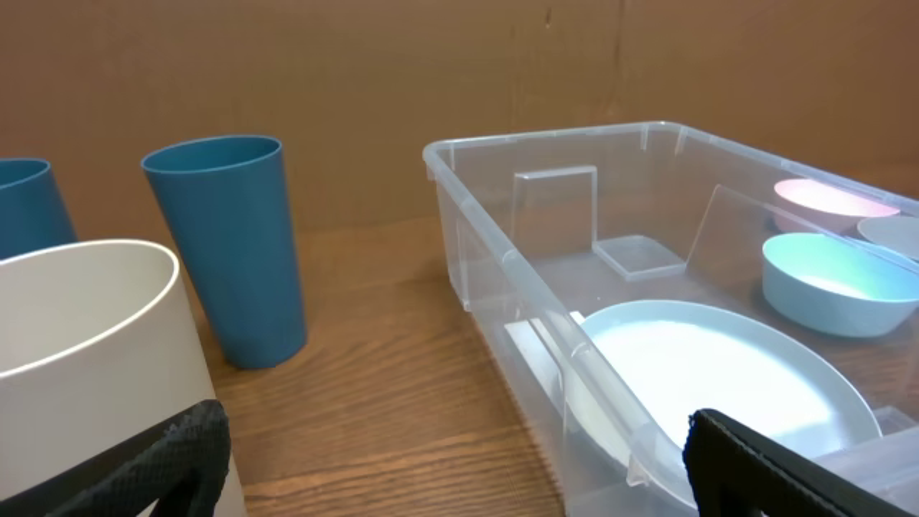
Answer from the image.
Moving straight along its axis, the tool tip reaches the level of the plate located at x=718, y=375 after 7.3 in.
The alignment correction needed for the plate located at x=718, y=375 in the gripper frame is 7.1 in to the right and 5.7 in down.
